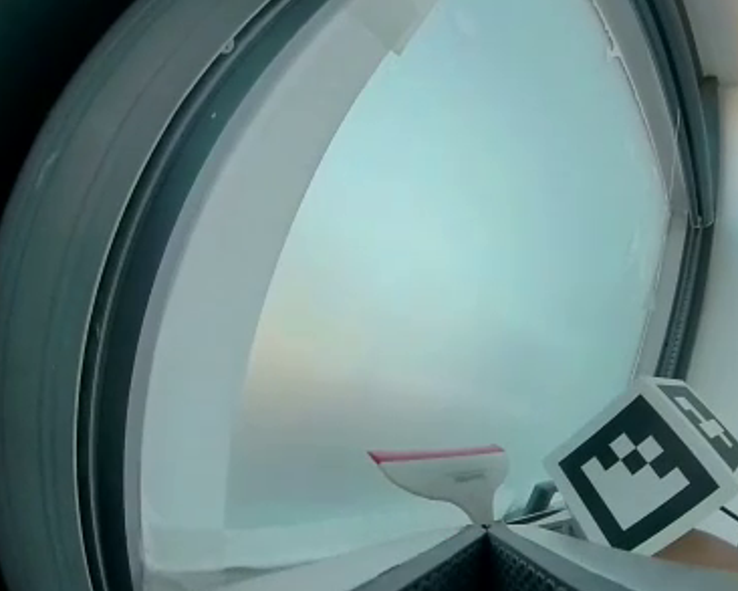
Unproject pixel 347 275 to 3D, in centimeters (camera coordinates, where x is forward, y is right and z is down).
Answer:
(19.5, -1.3, -1.2)

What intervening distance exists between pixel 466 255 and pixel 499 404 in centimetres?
15.3

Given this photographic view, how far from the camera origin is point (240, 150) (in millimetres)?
162

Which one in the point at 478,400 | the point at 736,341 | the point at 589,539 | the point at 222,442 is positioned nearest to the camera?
the point at 589,539

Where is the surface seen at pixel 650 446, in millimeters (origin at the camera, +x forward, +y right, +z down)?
(73, 106, 55)

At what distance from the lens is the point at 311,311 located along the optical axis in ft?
0.608

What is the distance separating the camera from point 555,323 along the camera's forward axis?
1.026 ft

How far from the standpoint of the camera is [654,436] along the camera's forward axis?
7.4 cm

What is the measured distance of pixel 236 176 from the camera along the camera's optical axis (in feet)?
0.535

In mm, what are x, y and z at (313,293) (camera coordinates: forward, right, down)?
(186, -32, -1)

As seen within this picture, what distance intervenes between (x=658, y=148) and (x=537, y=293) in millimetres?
540

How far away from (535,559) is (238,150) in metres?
0.210

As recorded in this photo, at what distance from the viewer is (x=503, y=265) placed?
0.261 meters

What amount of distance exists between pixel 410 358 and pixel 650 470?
169 mm

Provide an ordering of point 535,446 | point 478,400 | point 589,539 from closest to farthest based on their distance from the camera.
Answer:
point 589,539 < point 478,400 < point 535,446

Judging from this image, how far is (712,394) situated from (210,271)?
2.855 ft

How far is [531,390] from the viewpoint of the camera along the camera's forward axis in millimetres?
297

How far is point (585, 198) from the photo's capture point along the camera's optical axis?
32.8 cm

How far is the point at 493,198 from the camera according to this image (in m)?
0.249

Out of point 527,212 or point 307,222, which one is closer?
point 307,222

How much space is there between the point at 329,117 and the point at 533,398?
0.327m

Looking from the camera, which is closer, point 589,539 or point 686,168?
point 589,539

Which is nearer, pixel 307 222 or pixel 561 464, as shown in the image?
pixel 561 464
